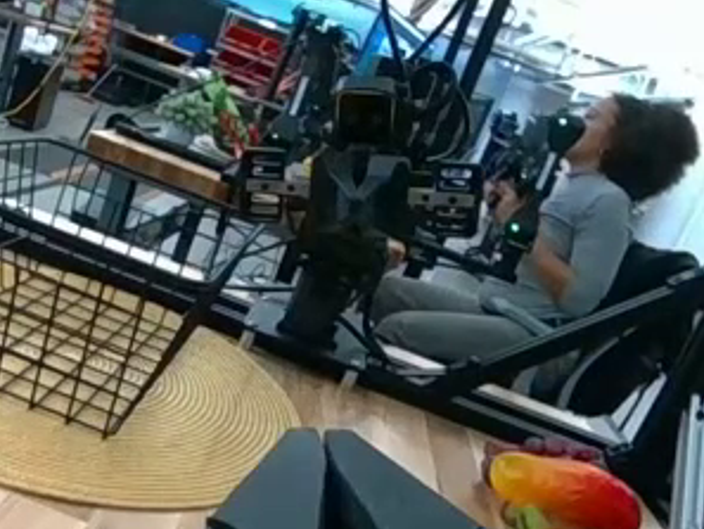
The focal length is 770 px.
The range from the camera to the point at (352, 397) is 0.722 m.
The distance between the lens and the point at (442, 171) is 0.628 m.
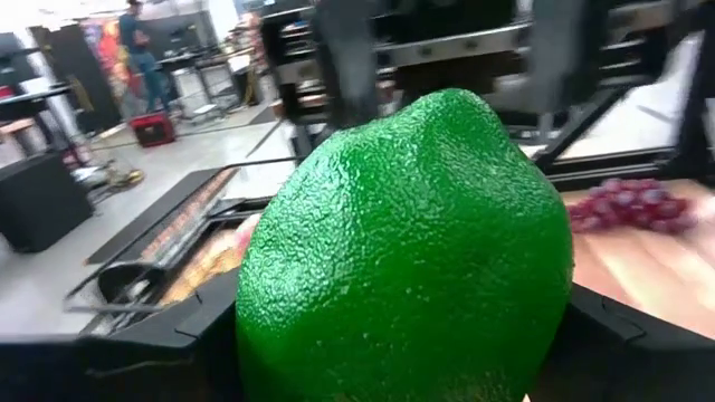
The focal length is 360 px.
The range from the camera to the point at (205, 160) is 3.728 m.
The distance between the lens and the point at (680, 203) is 0.395 m.
